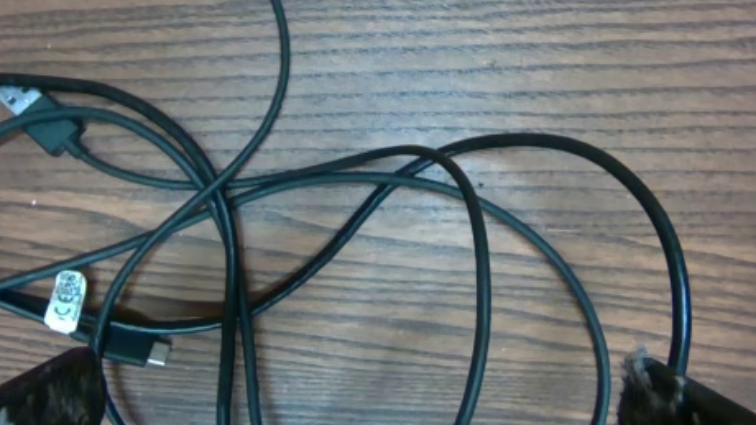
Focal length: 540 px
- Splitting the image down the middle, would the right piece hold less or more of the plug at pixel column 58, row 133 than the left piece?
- Less.
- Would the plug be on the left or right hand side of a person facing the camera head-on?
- Right.
